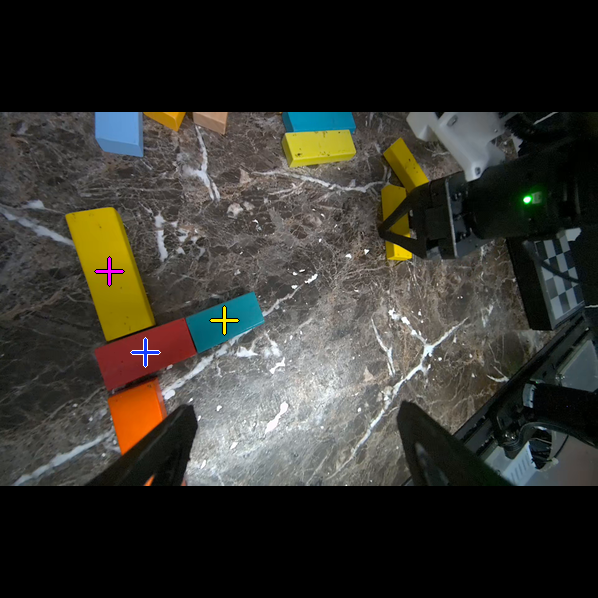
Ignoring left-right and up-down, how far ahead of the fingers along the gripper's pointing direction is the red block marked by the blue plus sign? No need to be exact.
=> 2 inches
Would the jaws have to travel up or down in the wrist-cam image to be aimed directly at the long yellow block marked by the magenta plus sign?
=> up
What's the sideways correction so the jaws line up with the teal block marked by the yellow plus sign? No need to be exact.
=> left by 2 inches
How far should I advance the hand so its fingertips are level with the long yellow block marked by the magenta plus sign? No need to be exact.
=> 3 inches
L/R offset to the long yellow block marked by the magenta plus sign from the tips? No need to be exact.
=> left by 5 inches
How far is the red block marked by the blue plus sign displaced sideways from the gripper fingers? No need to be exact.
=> left by 4 inches
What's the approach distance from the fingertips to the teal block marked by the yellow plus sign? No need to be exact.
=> 3 inches
